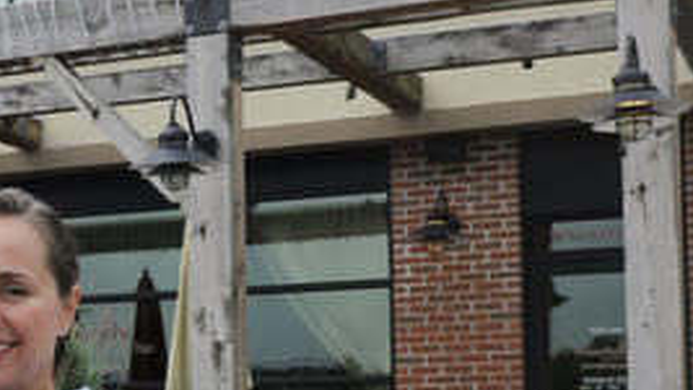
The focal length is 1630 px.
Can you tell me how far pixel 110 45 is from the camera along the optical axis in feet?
28.9

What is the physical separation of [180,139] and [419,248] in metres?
3.88

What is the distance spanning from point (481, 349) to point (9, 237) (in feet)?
30.6

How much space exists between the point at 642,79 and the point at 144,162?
246 centimetres

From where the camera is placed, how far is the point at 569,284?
456 inches

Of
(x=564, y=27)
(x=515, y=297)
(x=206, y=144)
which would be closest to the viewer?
(x=206, y=144)

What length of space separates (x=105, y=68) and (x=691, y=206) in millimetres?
4582

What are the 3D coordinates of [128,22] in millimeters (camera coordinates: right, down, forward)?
(-1172, -932, 8728)

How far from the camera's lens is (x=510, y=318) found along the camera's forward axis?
1139 centimetres

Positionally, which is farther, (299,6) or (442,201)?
(442,201)

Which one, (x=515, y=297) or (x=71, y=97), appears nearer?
(x=71, y=97)

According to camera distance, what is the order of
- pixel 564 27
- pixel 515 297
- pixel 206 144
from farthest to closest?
pixel 515 297
pixel 564 27
pixel 206 144

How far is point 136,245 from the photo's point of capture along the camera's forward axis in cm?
1279

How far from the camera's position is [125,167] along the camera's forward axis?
12612 mm

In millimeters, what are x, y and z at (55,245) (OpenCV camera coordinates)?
(-418, 73, 2323)

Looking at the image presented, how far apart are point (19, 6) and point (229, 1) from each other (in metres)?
1.50

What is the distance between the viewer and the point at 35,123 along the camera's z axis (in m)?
12.6

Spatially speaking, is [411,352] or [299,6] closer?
[299,6]

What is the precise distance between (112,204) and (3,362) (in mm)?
10704

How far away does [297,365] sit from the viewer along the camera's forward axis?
1203 centimetres

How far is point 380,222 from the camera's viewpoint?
11.9 metres

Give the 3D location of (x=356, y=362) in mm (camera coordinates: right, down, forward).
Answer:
(71, 1209, 11880)

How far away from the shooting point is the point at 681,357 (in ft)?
24.3
